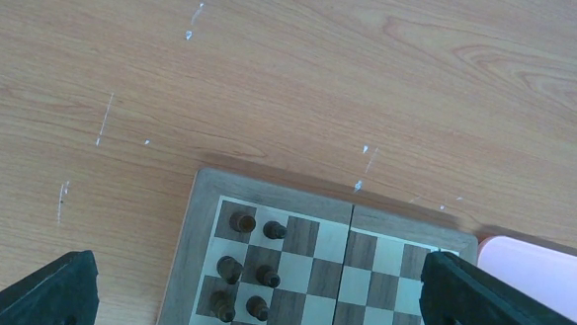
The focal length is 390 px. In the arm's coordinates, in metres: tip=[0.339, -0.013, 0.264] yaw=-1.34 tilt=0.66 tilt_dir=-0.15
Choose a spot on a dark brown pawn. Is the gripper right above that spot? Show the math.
Dark brown pawn: at (268, 278)
Where the gripper would land: (181, 225)
Error right in the picture ≈ 0.067 m
Error up in the picture ≈ -0.039 m
Picture right, in the arm's axes = (cos(yaw), sin(yaw)) = (cos(-1.34), sin(-1.34)) = (0.229, -0.973)
Picture up, in the arm's axes = (-sin(yaw), cos(yaw)) = (0.973, 0.229)
Move = error right × picture right + error up × picture up = 0.067 × (0.229, -0.973) + (-0.039) × (0.973, 0.229) = (-0.023, -0.074) m
New position = tip + move = (0.339, -0.013) + (-0.023, -0.074) = (0.316, -0.087) m
Distance to move = √((-0.023)² + (-0.074)²) = 0.077 m
Lined up (within 0.02 m)? 0.077 ≥ 0.02, so no
